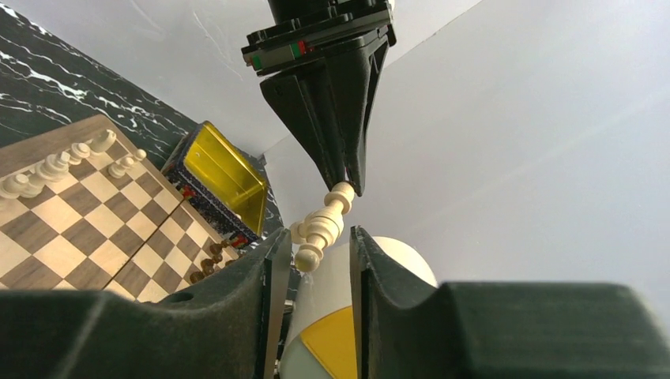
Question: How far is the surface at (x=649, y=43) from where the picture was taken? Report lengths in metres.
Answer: 0.594m.

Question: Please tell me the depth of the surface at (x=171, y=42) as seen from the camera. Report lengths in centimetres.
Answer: 58.8cm.

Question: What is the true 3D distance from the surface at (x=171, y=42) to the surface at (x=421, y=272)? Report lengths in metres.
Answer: 0.562m.

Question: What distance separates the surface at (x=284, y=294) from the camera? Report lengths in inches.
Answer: 5.7in.

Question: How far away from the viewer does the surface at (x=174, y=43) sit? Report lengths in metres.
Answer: 0.591m.

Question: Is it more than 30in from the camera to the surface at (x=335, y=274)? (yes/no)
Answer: No.

